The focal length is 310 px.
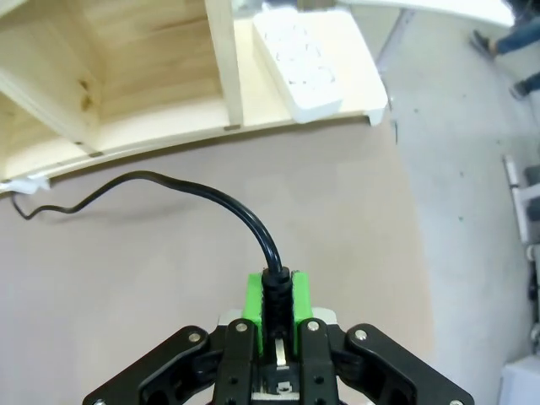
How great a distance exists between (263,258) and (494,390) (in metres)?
1.74

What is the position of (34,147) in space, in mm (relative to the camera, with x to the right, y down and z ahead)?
(-355, -93, 356)

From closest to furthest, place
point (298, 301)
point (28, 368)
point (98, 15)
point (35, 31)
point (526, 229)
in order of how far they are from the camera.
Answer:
point (298, 301)
point (35, 31)
point (98, 15)
point (28, 368)
point (526, 229)

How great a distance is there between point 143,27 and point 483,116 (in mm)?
1850

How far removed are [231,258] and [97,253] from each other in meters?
0.20

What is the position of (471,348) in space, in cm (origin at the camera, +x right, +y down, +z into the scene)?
(101.7, 70.2, 120.1)

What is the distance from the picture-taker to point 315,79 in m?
0.36

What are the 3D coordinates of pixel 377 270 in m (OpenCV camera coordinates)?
(0.151, 0.086, 0.407)

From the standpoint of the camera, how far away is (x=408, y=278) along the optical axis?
40.5cm

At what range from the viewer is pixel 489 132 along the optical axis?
1.45 m

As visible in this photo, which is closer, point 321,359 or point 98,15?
point 321,359

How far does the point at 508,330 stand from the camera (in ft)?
3.99

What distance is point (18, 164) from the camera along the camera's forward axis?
1.152 ft

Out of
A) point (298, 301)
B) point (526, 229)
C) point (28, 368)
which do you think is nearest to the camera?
point (298, 301)

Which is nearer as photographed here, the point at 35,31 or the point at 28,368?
the point at 35,31

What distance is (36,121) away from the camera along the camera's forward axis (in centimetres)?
36.3

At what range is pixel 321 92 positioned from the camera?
0.35 metres

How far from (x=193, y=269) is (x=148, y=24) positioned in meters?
0.36

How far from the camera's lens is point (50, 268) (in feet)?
1.28

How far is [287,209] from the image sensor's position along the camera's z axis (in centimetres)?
41.9

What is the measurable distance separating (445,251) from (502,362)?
784 mm

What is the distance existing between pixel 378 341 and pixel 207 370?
60 mm

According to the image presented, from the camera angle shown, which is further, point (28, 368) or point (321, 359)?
point (28, 368)
